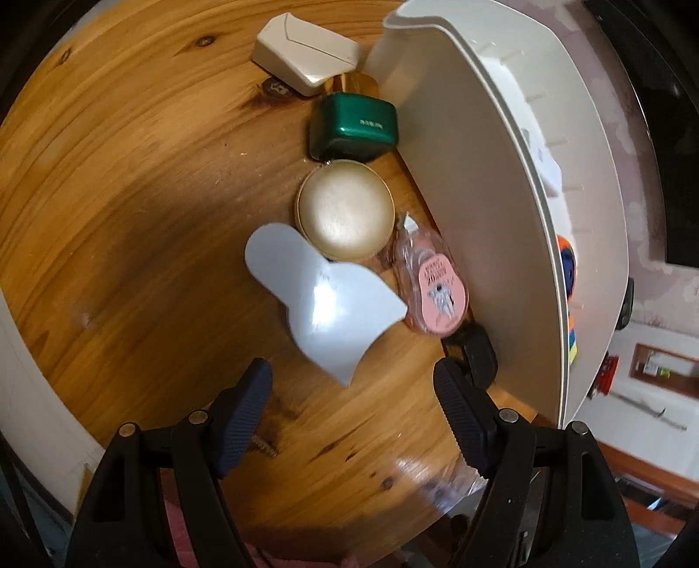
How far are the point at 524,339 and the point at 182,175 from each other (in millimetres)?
209

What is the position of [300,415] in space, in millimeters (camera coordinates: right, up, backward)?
(-27, -67, -133)

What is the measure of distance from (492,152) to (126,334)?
18.2cm

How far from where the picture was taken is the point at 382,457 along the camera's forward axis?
0.16 metres

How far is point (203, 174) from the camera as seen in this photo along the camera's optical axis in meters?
0.10

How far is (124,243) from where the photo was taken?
0.293ft

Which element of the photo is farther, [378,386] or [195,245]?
[378,386]

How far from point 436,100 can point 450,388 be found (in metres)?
0.12

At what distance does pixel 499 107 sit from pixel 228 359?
6.18 inches

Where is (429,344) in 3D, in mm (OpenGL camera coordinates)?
(49, -32, -159)

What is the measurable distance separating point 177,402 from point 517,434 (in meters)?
0.14

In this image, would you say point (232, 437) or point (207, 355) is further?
point (207, 355)

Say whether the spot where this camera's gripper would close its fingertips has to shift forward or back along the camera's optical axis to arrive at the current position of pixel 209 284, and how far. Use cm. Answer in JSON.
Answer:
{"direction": "back", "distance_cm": 2.1}

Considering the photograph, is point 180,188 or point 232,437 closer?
point 232,437

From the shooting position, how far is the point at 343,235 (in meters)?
0.12

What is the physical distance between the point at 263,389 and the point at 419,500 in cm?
20.9

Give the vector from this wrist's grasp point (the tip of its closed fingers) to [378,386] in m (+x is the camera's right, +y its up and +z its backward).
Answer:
(0.017, -0.019, -0.018)

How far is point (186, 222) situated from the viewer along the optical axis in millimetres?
101

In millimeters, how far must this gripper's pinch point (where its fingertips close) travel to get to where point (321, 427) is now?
45

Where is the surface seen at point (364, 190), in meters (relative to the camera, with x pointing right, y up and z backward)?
(0.007, 0.049, -0.124)

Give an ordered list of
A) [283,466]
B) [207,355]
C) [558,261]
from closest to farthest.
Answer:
[558,261] → [207,355] → [283,466]

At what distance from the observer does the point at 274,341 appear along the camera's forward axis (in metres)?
0.12

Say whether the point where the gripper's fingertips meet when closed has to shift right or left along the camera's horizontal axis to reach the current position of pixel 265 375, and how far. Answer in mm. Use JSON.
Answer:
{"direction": "left", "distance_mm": 33}

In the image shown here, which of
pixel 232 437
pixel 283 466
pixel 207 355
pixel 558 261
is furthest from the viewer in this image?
pixel 283 466

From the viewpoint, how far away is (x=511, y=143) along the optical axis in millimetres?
76

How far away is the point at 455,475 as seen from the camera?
0.20m

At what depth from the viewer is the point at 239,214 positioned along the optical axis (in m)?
0.11
